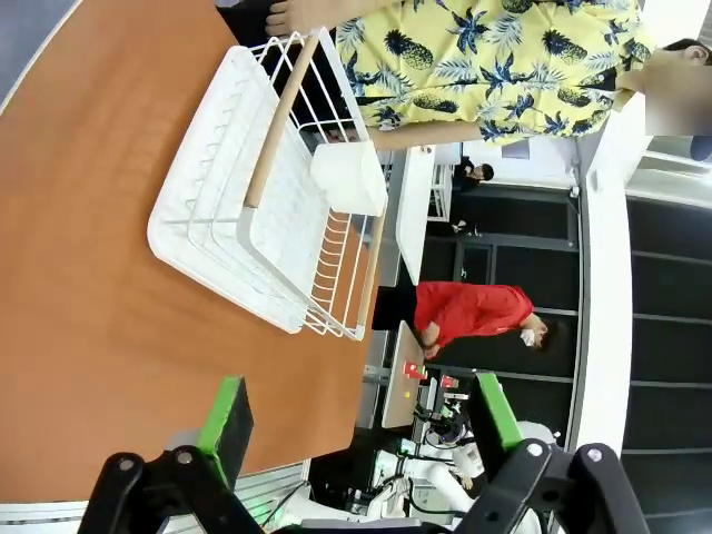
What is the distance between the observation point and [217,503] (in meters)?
0.083

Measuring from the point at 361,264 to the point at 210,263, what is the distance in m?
0.671

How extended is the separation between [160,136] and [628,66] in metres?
0.830

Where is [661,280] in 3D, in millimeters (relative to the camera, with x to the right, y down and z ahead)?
(3833, 98, 4039)

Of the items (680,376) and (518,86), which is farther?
(680,376)

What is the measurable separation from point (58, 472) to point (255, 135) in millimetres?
505

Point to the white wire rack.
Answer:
(267, 199)

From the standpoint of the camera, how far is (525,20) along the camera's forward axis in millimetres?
596

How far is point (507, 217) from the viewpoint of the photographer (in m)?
5.360

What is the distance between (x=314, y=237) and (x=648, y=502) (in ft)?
16.607

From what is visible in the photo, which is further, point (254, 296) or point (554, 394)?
point (554, 394)

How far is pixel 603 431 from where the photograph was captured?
12.109ft

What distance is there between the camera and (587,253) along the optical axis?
176.92 inches

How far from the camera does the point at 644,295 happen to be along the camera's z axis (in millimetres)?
4072

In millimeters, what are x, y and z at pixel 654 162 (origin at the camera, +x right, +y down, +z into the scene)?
(3875, -1426, 4076)

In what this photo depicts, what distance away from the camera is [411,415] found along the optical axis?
2658 millimetres

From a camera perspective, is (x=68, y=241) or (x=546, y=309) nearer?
(x=68, y=241)

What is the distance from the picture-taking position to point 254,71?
53.4 centimetres
